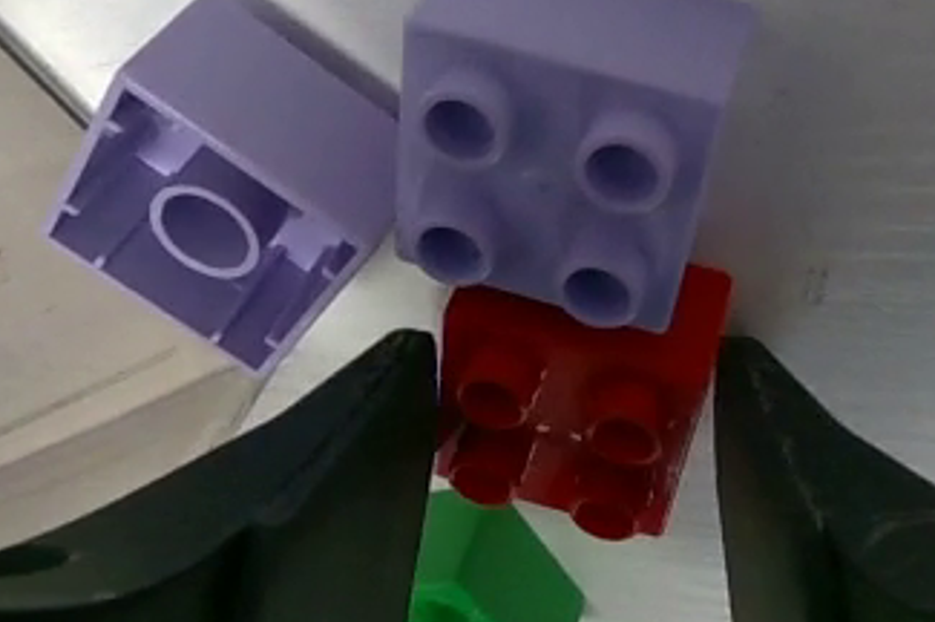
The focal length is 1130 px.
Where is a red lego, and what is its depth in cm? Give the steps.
Location: (571, 416)
Edge pixels: (441, 349), (698, 414)
Size in the image = sqrt((698 - 441)^2 + (414 - 349)^2) = 265 px
Real size ≈ 3.0 cm
Distance = focal length * real size / size in the image = 1130 * 3.0 / 265 = 12.8 cm
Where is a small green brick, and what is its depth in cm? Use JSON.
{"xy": [496, 609], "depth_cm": 17.5}
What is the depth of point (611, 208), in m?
0.109
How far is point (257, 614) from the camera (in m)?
0.079
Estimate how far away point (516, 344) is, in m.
0.127
